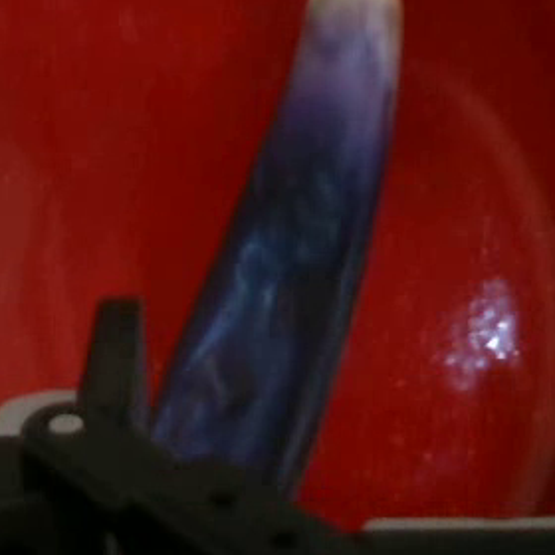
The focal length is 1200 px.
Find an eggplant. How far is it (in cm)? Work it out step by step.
Location: (254, 359)
Edge pixels: (250, 173), (374, 214)
Apparent span = √((374 - 250)² + (214 - 173)²) = 131 px
Real span ≈ 3.0 cm
Depth = focal length · real span / apparent span = 1200 · 3.0 / 131 = 27.5 cm
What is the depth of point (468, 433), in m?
0.278
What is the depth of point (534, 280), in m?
0.284
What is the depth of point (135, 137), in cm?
30.9
